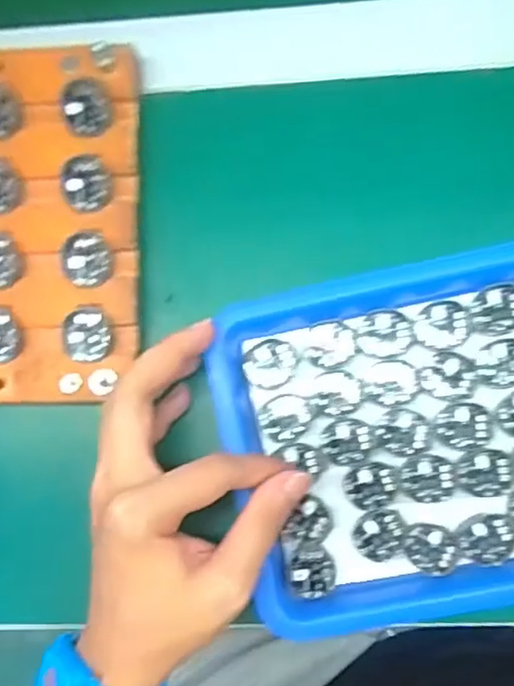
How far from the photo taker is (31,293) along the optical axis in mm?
343

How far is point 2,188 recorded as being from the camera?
0.352m

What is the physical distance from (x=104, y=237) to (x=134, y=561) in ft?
0.560

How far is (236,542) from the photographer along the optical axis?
0.277 meters

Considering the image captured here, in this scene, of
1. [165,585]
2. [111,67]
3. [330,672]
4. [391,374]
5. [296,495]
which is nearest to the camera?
[165,585]

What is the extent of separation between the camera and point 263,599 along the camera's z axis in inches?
11.78

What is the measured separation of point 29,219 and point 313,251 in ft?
0.515

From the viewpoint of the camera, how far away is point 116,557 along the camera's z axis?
0.271 m

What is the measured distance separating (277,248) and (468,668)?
27.7 centimetres

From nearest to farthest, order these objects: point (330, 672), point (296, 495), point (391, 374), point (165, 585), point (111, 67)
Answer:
point (165, 585), point (296, 495), point (391, 374), point (111, 67), point (330, 672)

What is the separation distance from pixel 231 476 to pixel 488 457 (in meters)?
0.133

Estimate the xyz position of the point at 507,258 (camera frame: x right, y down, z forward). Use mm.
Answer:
(129, -42, 327)

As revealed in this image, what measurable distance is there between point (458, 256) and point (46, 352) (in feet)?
0.730

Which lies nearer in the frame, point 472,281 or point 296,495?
point 296,495

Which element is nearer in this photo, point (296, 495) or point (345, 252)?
point (296, 495)

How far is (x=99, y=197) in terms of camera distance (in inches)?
13.61

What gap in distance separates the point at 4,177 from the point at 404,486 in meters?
0.267

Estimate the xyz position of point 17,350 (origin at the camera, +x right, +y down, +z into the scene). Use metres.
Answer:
(-0.127, 0.005, 0.340)

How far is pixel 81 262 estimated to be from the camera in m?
0.341

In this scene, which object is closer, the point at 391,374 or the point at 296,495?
the point at 296,495

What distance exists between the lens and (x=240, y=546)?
0.275 metres

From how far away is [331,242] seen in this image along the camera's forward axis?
1.241 feet

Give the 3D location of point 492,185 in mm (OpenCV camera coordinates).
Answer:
(136, -89, 374)
